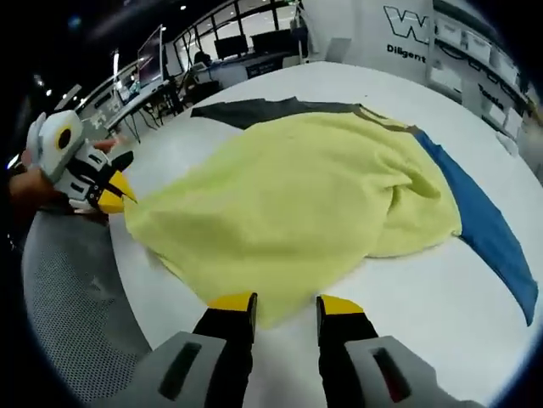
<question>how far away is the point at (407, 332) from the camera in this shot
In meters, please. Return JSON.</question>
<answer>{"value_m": 0.09}</answer>
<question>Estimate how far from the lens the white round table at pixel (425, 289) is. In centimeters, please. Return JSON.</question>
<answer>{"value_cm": 11}</answer>
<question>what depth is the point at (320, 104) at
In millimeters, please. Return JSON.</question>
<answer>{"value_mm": 309}</answer>
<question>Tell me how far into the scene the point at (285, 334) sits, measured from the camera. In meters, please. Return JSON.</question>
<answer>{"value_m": 0.11}</answer>
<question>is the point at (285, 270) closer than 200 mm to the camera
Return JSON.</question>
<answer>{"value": true}</answer>
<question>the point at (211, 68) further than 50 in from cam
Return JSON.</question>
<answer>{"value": true}</answer>
